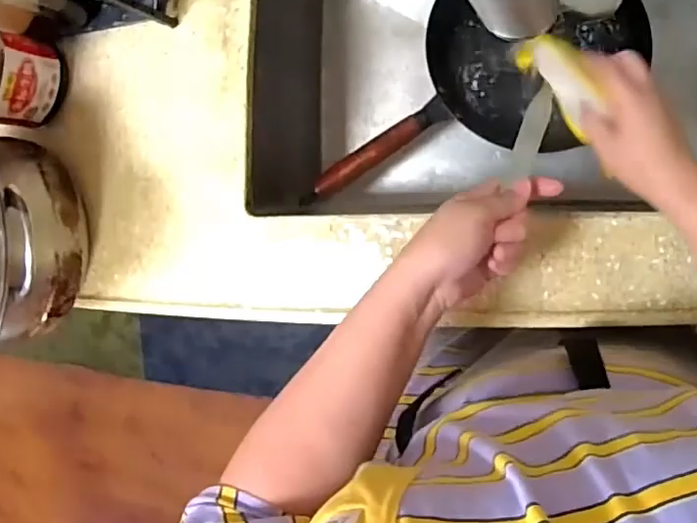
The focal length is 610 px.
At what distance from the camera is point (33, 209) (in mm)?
599

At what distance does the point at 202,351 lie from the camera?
161.6 cm

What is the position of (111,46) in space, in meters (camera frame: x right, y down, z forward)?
(-0.310, -0.256, 0.688)

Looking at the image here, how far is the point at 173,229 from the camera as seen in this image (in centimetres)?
67.5

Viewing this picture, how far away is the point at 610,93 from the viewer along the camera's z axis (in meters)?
0.448

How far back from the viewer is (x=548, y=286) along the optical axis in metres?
0.557

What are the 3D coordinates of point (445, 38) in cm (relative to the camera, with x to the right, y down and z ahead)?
(11.5, -28.1, 72.1)

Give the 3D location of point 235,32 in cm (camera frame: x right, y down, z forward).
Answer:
(-13.4, -24.8, 63.4)

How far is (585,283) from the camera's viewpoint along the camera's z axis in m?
0.544

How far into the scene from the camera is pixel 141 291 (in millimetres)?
702

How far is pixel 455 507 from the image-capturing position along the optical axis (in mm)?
274

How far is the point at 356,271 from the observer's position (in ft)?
2.008

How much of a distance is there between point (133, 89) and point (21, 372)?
1.757 metres

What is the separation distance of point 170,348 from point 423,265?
1.366 meters
